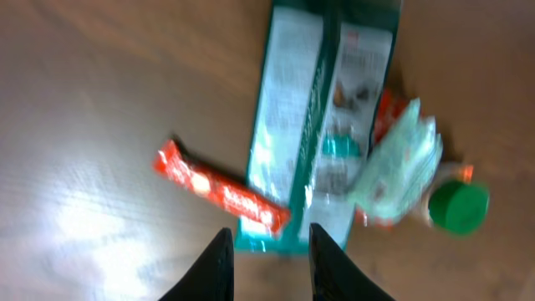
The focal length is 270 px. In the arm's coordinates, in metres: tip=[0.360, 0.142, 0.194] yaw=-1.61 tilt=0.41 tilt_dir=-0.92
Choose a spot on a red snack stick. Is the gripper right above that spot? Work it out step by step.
Red snack stick: pixel (197, 176)
Going straight down, the gripper lands at: (204, 150)
Error right in the image ≈ -0.008 m
Error up in the image ≈ -0.026 m
Image right, in the arm's axes = (cos(yaw), sin(yaw)) = (cos(-1.61), sin(-1.61)) = (-0.039, -0.999)
Image up, in the arm's axes = (-sin(yaw), cos(yaw)) = (0.999, -0.039)
Move = error right · image right + error up · image up = -0.008 · (-0.039, -0.999) + (-0.026) · (0.999, -0.039) = (-0.026, 0.009) m
Goal = tip + move = (0.360, 0.142) + (-0.026, 0.009) = (0.334, 0.151) m
Length of the move = √((-0.026)² + 0.009²) = 0.028 m
Lined up (within 0.02 m)? 0.028 ≥ 0.02, so no
